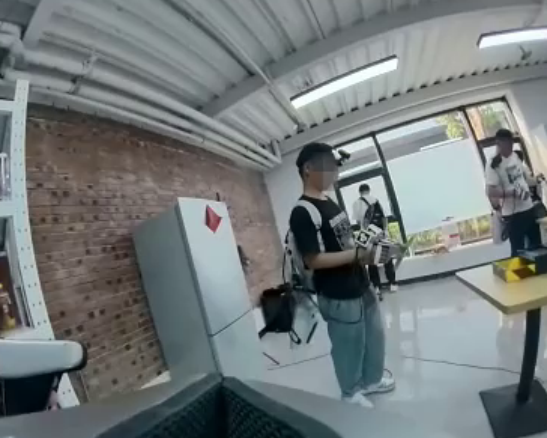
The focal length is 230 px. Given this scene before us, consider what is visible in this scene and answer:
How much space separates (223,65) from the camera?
6.645ft

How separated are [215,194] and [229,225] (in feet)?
3.785

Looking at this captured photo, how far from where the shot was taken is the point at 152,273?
4.349 ft

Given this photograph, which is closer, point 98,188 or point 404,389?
point 404,389

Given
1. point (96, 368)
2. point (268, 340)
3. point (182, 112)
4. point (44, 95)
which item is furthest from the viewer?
point (268, 340)

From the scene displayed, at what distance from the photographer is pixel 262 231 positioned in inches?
139.26

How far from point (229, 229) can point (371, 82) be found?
2.935 m

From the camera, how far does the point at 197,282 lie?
1176mm

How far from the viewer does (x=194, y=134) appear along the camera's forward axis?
2354 millimetres

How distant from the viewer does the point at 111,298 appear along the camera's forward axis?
1.175 m

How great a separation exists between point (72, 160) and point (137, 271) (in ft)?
3.032

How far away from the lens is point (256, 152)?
3.454m

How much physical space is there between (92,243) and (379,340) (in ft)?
6.114

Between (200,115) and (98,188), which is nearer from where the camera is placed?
(98,188)

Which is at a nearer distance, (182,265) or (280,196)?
(182,265)

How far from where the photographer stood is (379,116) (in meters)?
3.675

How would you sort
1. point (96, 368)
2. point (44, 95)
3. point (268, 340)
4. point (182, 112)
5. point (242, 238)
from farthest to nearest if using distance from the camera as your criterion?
point (242, 238)
point (268, 340)
point (182, 112)
point (44, 95)
point (96, 368)

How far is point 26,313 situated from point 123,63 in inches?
76.65

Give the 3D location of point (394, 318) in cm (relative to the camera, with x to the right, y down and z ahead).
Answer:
(136.3, 101.8, 226.7)

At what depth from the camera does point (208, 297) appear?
1.205 metres

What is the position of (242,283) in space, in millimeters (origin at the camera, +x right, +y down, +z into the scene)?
(-213, 456, 1559)

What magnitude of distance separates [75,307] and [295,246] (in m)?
1.314

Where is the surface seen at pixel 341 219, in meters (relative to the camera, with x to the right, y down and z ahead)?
(0.351, -0.005, 1.188)
